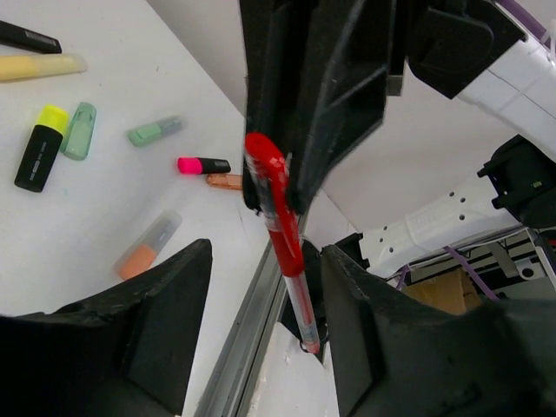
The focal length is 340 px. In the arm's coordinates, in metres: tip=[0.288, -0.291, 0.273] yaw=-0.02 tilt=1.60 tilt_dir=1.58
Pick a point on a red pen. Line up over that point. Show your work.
Red pen: at (280, 226)
Going straight down, the gripper lands at: (47, 371)
Error right in the image ≈ -0.018 m (measured in the arm's xy plane; from this camera angle, the point appears right of the landing spot)
Error up in the image ≈ -0.012 m (measured in the arm's xy plane; from this camera angle, the point appears above the landing spot)
Image right, in the arm's axes = (cos(yaw), sin(yaw)) = (cos(-0.02), sin(-0.02)) = (1.000, -0.020)
Image up, in the arm's axes = (-sin(yaw), cos(yaw)) = (0.020, 1.000)
Move = error right × image right + error up × image up = -0.018 × (1.000, -0.020) + (-0.012) × (0.020, 1.000) = (-0.018, -0.012) m
Goal = tip + move = (0.288, -0.291) + (-0.018, -0.012) = (0.270, -0.303) m
Length of the move = √((-0.018)² + (-0.012)²) = 0.022 m
Lined up before moving (within 0.02 m)? 0.022 ≥ 0.02, so no
